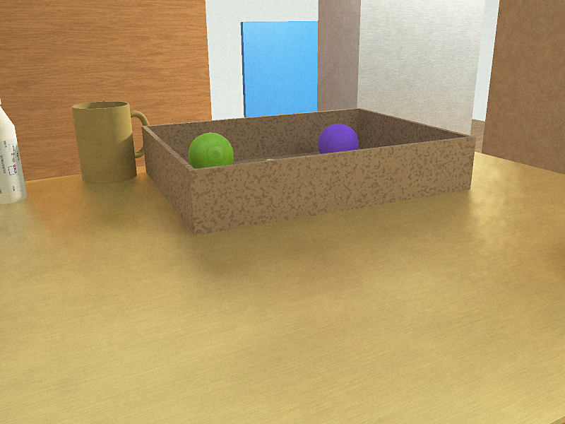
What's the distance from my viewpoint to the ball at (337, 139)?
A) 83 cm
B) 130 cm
A) 83 cm

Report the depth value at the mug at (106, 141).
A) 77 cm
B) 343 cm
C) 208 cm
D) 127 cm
A) 77 cm

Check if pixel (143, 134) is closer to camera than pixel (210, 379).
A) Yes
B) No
B) No

